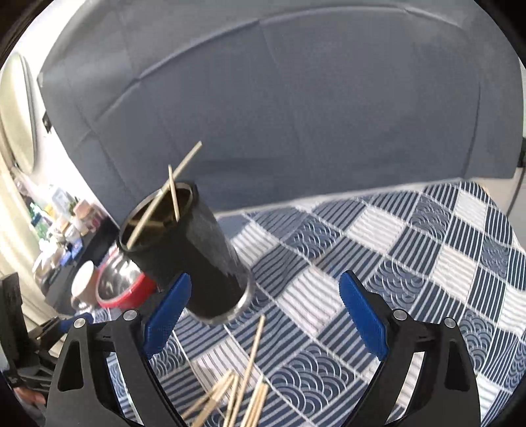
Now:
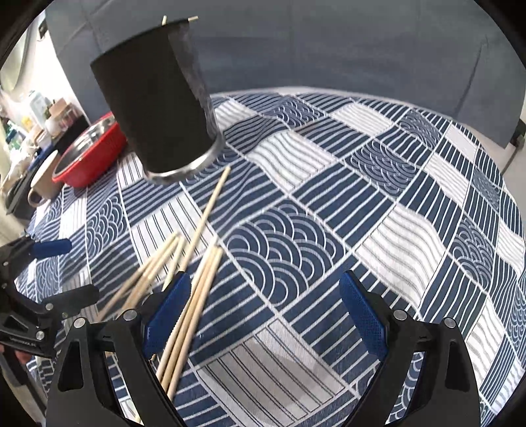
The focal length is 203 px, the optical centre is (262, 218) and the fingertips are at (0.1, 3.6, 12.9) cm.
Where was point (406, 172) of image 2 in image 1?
[414, 287]
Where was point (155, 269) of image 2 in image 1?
[220, 395]
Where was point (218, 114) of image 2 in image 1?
[243, 243]
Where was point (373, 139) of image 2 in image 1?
[385, 257]
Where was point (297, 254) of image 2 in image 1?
[320, 383]
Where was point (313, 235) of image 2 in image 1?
[332, 369]
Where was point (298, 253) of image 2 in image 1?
[321, 382]
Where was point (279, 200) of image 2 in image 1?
[307, 344]
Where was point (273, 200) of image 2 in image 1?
[301, 344]
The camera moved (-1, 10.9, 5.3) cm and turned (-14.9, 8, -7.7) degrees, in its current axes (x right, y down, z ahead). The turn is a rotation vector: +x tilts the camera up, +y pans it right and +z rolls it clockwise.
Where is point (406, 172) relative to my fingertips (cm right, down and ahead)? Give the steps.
In image 1: (414, 287)
Lens distortion: too large to triangulate
Depth: about 18.3 cm
Right of the camera: about 16.4 cm
Down from the camera: about -5.3 cm
Offset = (right, down, depth) - fingertips = (16.4, -5.3, 18.3) - (0.1, 3.6, 12.9) = (16.3, -8.9, 5.4) cm
Would closing now pinch that exact spot? no
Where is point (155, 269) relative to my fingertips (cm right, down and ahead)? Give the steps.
In image 1: (220, 395)
Lens distortion: too large to triangulate
Depth: about 15.3 cm
Right of the camera: about -9.1 cm
Down from the camera: about 4.4 cm
Offset = (right, down, depth) - fingertips = (-9.1, 4.4, 15.3) - (0.1, 3.6, 12.9) = (-9.2, 0.8, 2.4) cm
Would closing now pinch that exact spot? no
